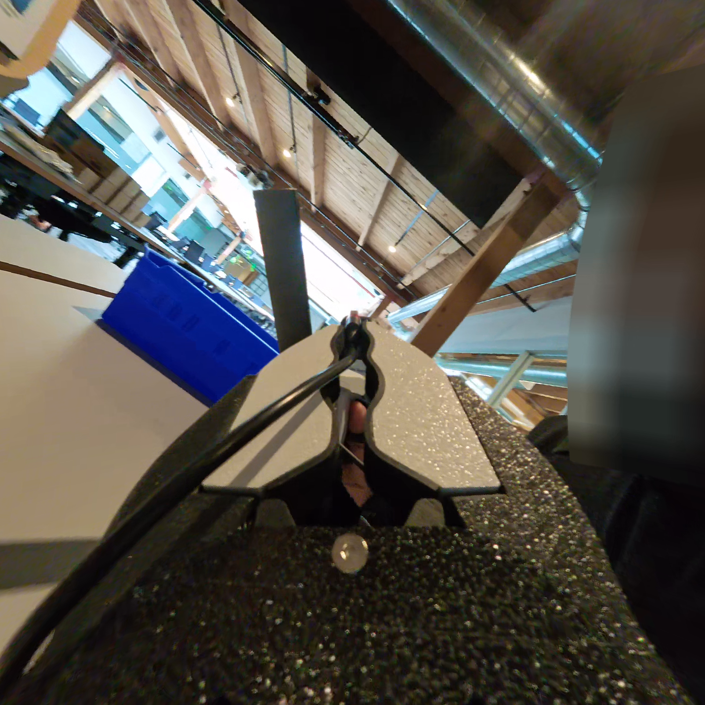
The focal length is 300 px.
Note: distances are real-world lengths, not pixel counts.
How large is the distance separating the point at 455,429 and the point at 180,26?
21.199ft

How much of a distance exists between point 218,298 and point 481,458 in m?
0.58

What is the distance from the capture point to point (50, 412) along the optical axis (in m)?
0.19

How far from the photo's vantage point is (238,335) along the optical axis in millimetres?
372

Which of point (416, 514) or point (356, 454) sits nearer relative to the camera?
point (416, 514)

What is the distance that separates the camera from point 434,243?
475.6cm

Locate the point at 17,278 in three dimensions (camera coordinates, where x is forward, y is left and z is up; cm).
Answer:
(30.2, 34.2, 7.6)

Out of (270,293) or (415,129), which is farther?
(415,129)

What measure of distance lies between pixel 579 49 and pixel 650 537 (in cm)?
274.4

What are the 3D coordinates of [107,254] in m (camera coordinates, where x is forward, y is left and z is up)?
(4.032, 3.336, 1.334)

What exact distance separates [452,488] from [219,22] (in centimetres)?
496.3

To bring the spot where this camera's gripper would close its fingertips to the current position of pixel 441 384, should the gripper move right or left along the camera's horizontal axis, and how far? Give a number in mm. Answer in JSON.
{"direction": "right", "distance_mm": 28}

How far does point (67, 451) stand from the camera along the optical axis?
0.17 meters

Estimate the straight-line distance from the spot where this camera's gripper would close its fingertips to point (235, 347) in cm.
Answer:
27.4

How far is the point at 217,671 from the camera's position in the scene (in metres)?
0.04

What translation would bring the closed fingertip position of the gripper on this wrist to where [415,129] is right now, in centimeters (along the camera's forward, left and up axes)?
(194.4, -44.7, 156.7)

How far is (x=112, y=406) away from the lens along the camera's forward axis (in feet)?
0.78

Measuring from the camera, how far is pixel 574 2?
1.66m

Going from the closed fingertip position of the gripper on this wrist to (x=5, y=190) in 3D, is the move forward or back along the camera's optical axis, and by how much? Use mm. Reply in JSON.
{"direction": "forward", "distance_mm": 1720}

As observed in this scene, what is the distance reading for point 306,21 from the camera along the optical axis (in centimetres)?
198.3

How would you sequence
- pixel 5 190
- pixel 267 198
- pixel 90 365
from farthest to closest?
1. pixel 5 190
2. pixel 90 365
3. pixel 267 198

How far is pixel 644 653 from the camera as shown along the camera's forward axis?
43 millimetres

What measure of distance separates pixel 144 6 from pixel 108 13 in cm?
110.2

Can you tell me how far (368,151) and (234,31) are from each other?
6.067ft

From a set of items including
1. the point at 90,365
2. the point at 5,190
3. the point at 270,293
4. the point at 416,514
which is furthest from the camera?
the point at 5,190

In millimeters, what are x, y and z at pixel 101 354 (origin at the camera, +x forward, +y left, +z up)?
(291, 247, -2)

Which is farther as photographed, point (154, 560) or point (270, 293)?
point (270, 293)
